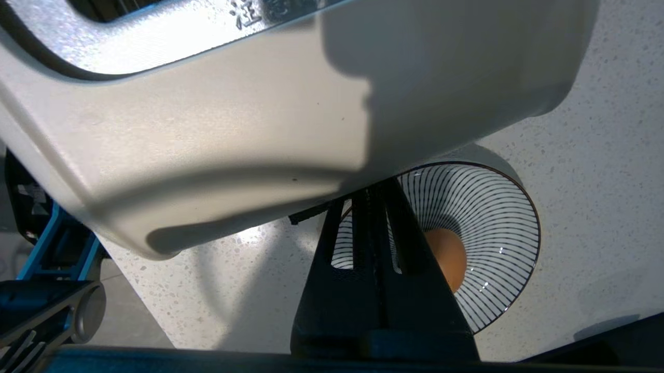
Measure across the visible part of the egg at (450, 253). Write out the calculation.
Real size ≈ 4.2 cm
Edges: (438, 228), (463, 280)
Size in pixels = √((463 - 438)² + (280 - 228)²) = 58 px
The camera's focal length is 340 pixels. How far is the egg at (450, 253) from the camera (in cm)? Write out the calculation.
Distance = focal length · real size / size in pixels = 340 · 4.2 / 58 = 24.6 cm
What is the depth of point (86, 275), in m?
0.706
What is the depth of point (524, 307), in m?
0.333
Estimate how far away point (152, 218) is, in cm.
7.1
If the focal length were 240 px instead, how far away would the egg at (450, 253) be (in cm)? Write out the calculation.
Distance = focal length · real size / size in pixels = 240 · 4.2 / 58 = 17.4 cm
